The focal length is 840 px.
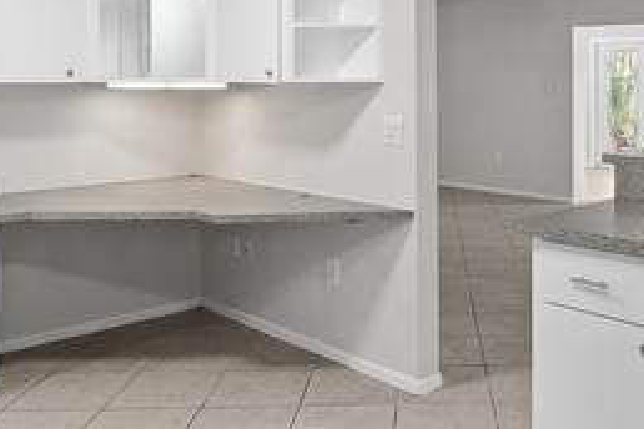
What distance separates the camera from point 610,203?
2.89 meters

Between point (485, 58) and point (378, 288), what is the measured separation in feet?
21.1

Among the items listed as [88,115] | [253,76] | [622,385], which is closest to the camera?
[622,385]

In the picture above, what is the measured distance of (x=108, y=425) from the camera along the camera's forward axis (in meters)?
3.50

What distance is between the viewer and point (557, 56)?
8.80m

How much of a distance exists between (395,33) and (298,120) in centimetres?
84

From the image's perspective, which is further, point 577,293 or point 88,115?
point 88,115

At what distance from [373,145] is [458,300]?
5.65ft

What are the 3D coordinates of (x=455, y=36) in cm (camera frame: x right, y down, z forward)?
(163, -217, 1001)

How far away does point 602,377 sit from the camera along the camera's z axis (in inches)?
92.8

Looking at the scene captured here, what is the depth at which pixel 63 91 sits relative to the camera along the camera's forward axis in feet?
14.8

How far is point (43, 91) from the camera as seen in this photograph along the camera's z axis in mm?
4465

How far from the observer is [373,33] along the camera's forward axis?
3.66 metres

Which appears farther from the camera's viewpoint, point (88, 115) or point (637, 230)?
point (88, 115)

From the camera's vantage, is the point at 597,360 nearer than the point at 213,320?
Yes

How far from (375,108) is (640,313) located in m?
1.80

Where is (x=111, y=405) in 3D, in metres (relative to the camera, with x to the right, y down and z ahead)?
(-0.84, 0.77, 3.72)

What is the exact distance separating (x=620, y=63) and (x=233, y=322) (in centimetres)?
622

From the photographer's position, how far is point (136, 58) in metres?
4.25

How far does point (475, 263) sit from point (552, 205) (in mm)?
2949

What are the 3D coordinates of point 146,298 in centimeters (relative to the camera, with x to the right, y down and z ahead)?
(-94, 45, 496)

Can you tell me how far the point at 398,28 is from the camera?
356cm

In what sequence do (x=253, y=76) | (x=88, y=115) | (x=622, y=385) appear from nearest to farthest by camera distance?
(x=622, y=385)
(x=253, y=76)
(x=88, y=115)
